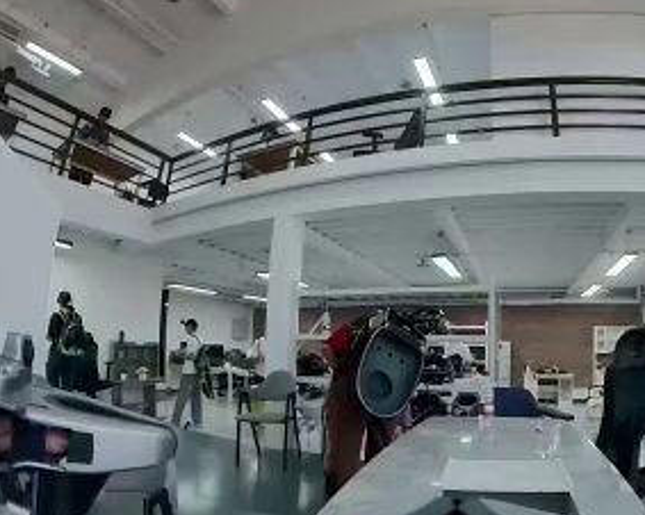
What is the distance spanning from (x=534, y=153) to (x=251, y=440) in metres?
3.98

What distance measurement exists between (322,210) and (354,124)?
1.14 meters

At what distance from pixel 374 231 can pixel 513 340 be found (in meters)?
2.62

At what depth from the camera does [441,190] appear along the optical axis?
2846 millimetres

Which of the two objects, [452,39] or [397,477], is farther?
[452,39]

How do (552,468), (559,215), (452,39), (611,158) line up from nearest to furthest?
(552,468) < (611,158) < (559,215) < (452,39)

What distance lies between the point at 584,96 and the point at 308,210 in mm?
2857

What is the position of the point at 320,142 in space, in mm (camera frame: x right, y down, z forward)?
(-62, -1283, 4051)

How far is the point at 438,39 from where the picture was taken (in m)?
4.60

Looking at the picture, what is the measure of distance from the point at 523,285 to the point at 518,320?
0.55 m

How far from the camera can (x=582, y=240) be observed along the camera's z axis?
140.31 inches

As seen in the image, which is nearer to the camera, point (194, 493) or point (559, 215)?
point (194, 493)

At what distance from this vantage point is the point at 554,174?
2341 mm

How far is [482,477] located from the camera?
0.51 m

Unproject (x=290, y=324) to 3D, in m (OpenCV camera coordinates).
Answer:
(-0.317, 0.628, 3.400)

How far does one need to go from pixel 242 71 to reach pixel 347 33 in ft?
5.59

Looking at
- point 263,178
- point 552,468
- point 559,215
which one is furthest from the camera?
point 263,178

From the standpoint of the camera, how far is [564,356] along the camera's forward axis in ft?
12.99

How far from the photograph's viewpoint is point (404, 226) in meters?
4.21

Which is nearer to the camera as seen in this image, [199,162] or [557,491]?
[557,491]

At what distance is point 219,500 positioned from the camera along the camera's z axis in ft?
7.06

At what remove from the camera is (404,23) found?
3999mm

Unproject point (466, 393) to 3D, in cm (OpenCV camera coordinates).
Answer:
(116.6, 114.7, 259.1)
